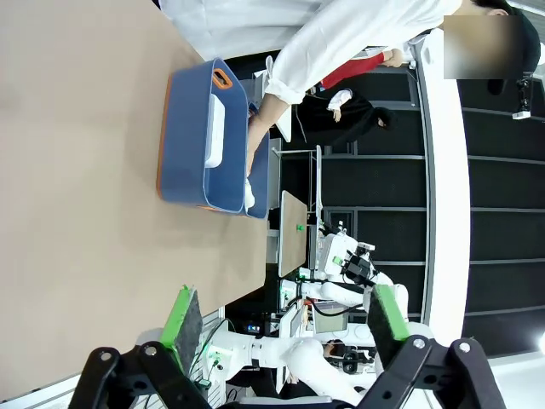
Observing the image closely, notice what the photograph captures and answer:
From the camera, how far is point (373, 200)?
3.860 m

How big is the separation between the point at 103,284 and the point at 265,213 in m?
0.528

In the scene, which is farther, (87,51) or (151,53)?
(151,53)

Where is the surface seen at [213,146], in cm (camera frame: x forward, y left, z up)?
(53.6, 10.5, 11.2)

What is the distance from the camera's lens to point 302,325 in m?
2.461

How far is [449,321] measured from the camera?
3480mm

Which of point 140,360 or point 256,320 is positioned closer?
point 140,360

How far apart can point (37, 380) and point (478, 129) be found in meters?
4.688

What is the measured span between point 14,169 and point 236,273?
704mm

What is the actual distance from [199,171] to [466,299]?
424.4 centimetres

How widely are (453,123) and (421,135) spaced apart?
505 millimetres

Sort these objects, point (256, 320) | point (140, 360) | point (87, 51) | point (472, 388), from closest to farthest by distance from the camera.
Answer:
1. point (472, 388)
2. point (140, 360)
3. point (87, 51)
4. point (256, 320)

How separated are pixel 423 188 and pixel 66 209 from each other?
403.6 centimetres

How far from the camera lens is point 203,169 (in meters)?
0.473

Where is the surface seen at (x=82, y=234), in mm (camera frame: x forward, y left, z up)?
(335, 237, -32)

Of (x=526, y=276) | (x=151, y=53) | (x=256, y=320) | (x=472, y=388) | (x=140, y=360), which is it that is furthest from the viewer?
(x=526, y=276)

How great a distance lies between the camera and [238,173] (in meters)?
0.666

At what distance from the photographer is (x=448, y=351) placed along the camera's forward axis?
3.56 inches

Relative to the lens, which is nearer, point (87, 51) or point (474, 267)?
point (87, 51)

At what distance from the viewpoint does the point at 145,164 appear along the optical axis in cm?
46.8

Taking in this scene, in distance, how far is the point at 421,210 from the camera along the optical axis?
3.673 m

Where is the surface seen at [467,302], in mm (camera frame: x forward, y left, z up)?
(3465, -2633, -1265)

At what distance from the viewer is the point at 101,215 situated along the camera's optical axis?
0.372m
